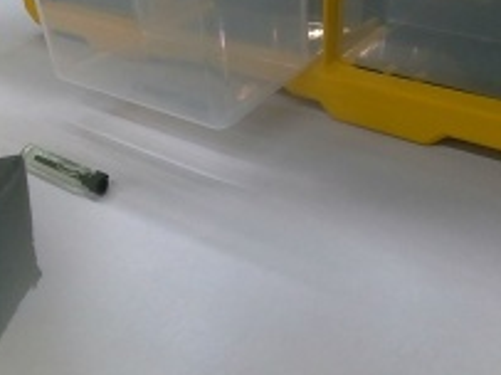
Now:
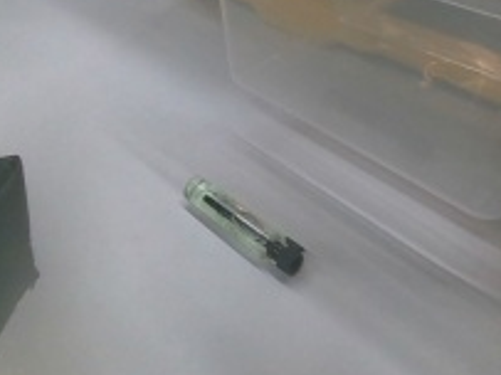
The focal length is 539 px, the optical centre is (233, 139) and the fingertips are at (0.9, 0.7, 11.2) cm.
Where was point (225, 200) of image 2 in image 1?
[51, 155]
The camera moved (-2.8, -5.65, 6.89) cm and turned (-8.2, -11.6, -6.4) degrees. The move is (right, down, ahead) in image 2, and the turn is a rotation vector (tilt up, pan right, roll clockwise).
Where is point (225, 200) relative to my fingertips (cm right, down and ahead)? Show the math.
Match in image 1: (51, 155)
Lens distortion: small
Corrected for the turn = (51, 155) rotated by (8.2, 11.6, 6.4) degrees = (169, 65)
Parallax in y = 65 - 200 = -135 px
Pixels from centre = 65 - 139 = -74 px
Depth = (focal length × move down - pixels from centre × move ahead) / parallax = (539 × (-5.65) - (-74) × 6.89) / (-135) = (-3045.35 - (-509.86)) / (-135) = -2535.49 / (-135) = 18.8 cm
Right of the camera = (x - centre x) × depth / focal length = (225 - 233) × 18.8 / 539 = -0.3 cm
Down from the camera = (y - centre y) × depth / focal length = (200 - 139) × 18.8 / 539 = 2.1 cm
Offset = (right, down, depth) - fingertips = (-0.3, 2.1, 18.8) - (0.9, 0.7, 11.2) = (-1.2, 1.4, 7.6) cm
Is that point where the fingertips would close? no
